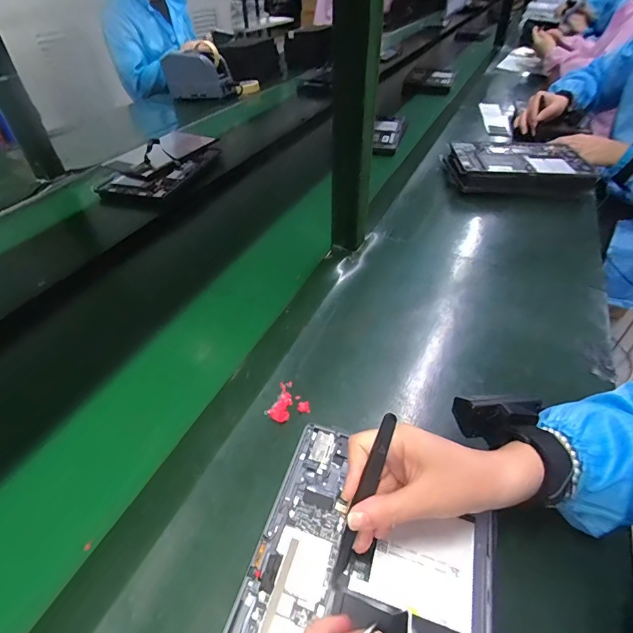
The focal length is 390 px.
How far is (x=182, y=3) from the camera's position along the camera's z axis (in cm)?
173.0

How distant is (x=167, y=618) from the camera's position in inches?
11.09

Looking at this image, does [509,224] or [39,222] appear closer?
[509,224]

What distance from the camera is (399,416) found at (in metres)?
0.410

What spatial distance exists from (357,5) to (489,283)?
380mm

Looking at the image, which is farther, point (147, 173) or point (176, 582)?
point (147, 173)

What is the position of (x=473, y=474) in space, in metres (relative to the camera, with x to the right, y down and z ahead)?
(0.108, 0.109, 0.269)

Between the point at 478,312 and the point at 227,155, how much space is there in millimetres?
1255

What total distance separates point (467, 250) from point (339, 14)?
0.371m

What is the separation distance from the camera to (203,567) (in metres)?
0.305

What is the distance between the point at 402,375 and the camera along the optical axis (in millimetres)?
446

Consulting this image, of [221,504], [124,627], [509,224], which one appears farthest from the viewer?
[509,224]

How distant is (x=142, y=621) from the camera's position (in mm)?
279

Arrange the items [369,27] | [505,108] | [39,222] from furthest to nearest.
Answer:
1. [505,108]
2. [39,222]
3. [369,27]

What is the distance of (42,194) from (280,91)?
1.139 metres

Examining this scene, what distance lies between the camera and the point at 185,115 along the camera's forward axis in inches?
56.94

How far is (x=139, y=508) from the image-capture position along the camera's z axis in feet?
1.067

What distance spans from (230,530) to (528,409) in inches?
10.71

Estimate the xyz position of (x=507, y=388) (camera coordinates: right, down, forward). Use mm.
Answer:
(215, 81, 439)

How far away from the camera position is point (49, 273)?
0.821 metres

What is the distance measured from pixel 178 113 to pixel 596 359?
152.5 centimetres

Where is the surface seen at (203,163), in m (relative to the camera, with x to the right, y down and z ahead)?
(-0.254, -0.343, 0.875)

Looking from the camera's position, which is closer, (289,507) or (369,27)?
(289,507)
